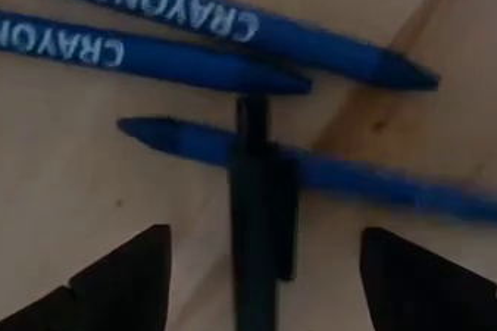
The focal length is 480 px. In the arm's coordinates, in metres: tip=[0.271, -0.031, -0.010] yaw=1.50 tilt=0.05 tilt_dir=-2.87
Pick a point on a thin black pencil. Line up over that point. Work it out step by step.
Thin black pencil: at (256, 268)
Spot straight below the gripper: (273, 253)
Offset right in the picture ≈ -0.005 m
Offset up in the picture ≈ -0.002 m
Picture right, in the arm's axes = (cos(yaw), sin(yaw)) = (cos(1.50), sin(1.50)) = (0.071, 0.997)
Picture up, in the arm's axes = (-sin(yaw), cos(yaw)) = (-0.997, 0.071)
Move = offset right × picture right + offset up × picture up = -0.005 × (0.071, 0.997) + (-0.002) × (-0.997, 0.071) = (0.002, -0.005) m
Target = tip + move = (0.271, -0.031) + (0.002, -0.005) = (0.273, -0.036) m
Distance to move = √(0.002² + (-0.005)²) = 0.005 m
Lined up to begin with (within 0.02 m)? 0.005 < 0.02, so yes
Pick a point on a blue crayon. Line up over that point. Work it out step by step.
Blue crayon: at (346, 177)
Spot straight below the gripper: (273, 253)
Offset right in the picture ≈ 0.015 m
Offset up in the picture ≈ 0.019 m
Picture right, in the arm's axes = (cos(yaw), sin(yaw)) = (cos(1.50), sin(1.50)) = (0.071, 0.997)
Picture up, in the arm's axes = (-sin(yaw), cos(yaw)) = (-0.997, 0.071)
Move = offset right × picture right + offset up × picture up = 0.015 × (0.071, 0.997) + 0.019 × (-0.997, 0.071) = (-0.018, 0.016) m
Target = tip + move = (0.271, -0.031) + (-0.018, 0.016) = (0.253, -0.015) m
Distance to move = √((-0.018)² + 0.016²) = 0.024 m
Lined up to begin with (within 0.02 m)? 0.024 ≥ 0.02, so no
